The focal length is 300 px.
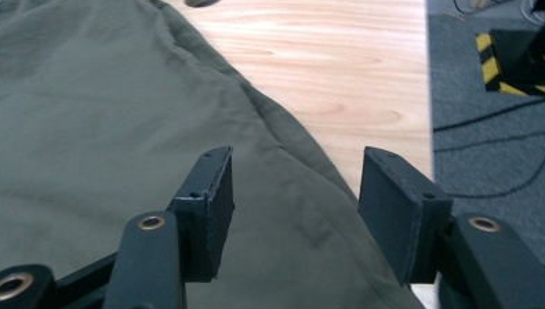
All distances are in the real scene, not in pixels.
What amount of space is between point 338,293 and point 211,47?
22.3 centimetres

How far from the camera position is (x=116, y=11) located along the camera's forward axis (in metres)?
0.309

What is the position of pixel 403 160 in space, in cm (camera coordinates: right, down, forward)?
(4.0, 0.2, 9.1)

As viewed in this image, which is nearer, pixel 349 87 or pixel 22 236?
pixel 22 236

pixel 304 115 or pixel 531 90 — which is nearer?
pixel 304 115

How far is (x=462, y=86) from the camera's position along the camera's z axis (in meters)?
1.046

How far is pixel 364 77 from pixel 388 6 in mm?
115

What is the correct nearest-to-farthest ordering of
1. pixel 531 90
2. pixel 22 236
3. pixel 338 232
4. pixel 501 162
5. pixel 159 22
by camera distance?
pixel 338 232, pixel 22 236, pixel 159 22, pixel 501 162, pixel 531 90

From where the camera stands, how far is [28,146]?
0.763ft

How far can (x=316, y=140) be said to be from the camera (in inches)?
8.64

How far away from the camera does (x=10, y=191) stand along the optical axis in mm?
209

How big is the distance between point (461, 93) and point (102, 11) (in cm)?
110.3

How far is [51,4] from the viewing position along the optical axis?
312 millimetres

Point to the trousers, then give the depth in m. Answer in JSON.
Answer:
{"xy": [83, 123], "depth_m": 0.240}

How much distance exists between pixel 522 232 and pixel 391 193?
946mm

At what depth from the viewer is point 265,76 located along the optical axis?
26.5 centimetres

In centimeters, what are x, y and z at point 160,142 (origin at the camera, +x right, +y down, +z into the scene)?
(-8.1, -0.9, 21.8)

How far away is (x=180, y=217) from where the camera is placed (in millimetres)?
72
